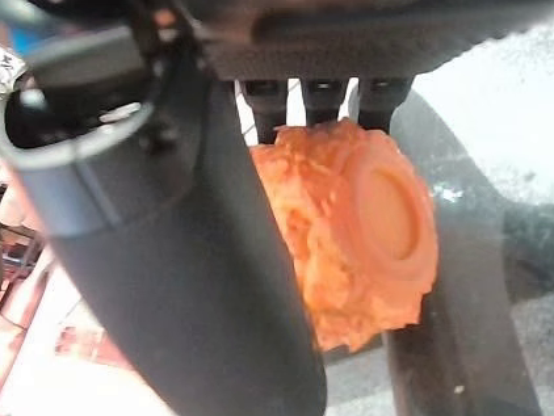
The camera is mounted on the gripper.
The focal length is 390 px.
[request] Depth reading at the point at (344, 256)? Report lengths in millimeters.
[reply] 110 millimetres
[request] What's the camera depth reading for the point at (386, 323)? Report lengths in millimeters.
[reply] 112 millimetres
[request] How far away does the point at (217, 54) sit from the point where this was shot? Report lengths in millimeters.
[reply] 56 millimetres
